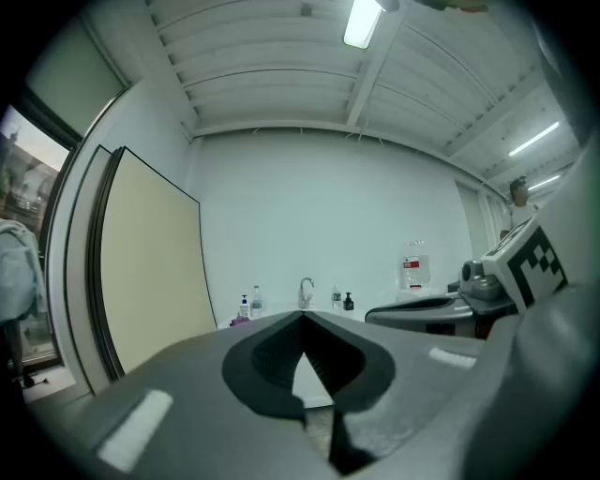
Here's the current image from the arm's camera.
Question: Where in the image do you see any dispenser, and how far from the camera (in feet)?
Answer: (245, 307), 3 ft

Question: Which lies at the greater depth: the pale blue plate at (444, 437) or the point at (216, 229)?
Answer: Pale blue plate not found

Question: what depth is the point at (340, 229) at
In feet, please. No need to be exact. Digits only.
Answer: 4

